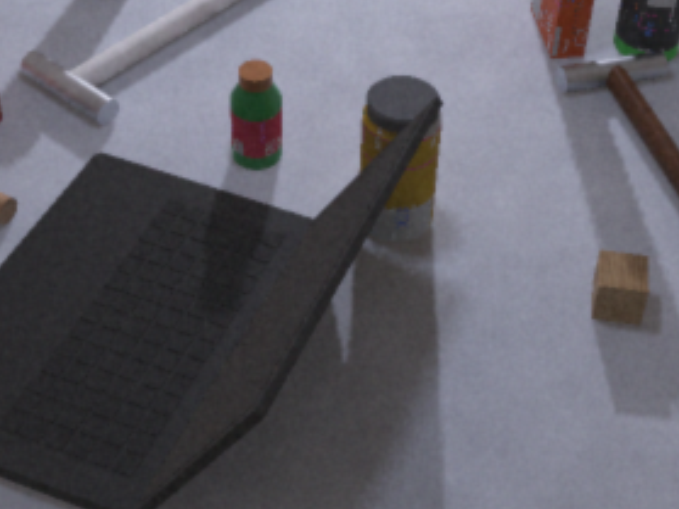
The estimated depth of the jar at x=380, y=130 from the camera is 43 inches.
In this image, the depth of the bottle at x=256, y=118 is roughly 47 inches.
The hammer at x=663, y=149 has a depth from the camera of 49 inches.
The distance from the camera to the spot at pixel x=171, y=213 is 46 inches.
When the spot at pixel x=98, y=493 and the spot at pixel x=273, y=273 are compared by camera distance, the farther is the spot at pixel x=273, y=273.
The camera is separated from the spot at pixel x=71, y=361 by 42 inches.
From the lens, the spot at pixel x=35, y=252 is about 45 inches away.
